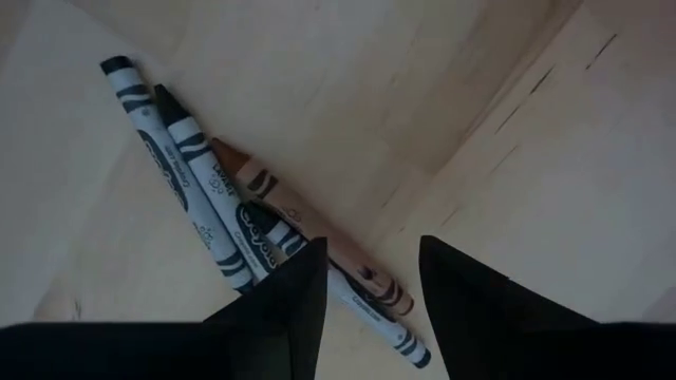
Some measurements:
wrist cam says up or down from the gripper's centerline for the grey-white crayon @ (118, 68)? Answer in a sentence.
It's up.
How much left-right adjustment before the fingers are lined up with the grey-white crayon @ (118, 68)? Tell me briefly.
Should be 79 mm left.
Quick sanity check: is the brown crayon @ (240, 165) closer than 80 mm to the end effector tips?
Yep
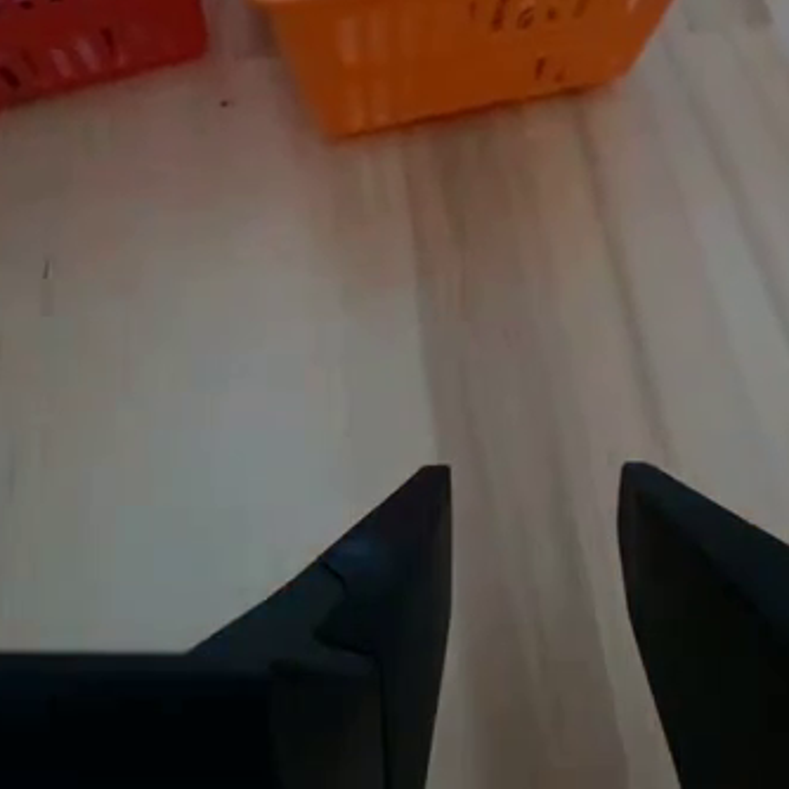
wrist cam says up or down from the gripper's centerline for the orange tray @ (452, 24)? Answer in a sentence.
It's up.
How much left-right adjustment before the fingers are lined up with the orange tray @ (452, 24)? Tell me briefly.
Should be 14 mm left.
